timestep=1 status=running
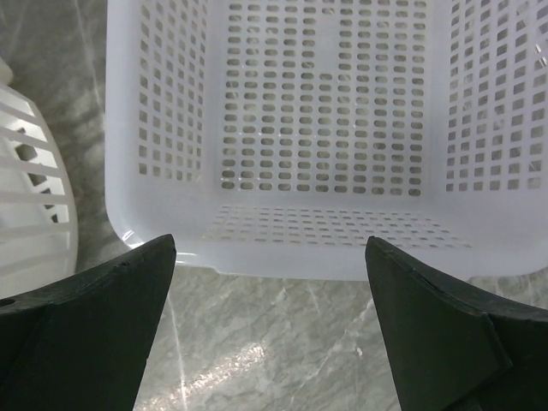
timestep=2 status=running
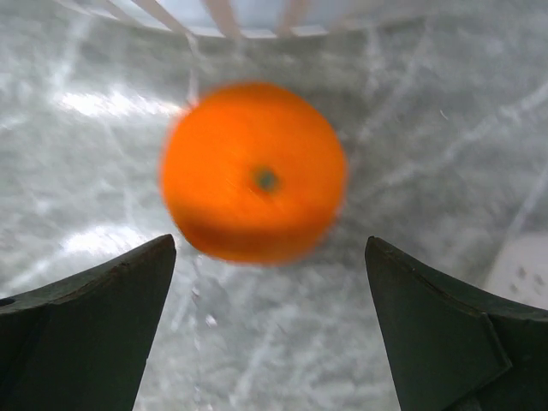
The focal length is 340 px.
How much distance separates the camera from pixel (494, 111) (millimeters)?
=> 182 mm
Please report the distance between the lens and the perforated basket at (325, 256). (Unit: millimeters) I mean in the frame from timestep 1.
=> 187 mm
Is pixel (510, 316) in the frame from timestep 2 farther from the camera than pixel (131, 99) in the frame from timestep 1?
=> Nope
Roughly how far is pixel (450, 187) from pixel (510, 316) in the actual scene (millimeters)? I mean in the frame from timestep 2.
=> 140 mm
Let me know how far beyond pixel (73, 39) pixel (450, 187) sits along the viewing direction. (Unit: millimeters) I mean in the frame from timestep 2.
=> 26 mm
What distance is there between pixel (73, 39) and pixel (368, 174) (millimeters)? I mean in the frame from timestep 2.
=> 164 mm
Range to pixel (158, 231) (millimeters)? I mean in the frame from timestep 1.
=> 189 mm
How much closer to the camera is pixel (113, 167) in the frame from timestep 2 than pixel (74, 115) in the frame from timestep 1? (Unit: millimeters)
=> 109 mm
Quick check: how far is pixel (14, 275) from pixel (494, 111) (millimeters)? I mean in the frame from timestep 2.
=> 281 mm
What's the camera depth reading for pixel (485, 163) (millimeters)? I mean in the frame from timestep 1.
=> 238 mm
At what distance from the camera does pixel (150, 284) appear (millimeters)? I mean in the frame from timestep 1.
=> 124 mm
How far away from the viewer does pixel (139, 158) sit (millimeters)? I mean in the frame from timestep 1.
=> 195 mm
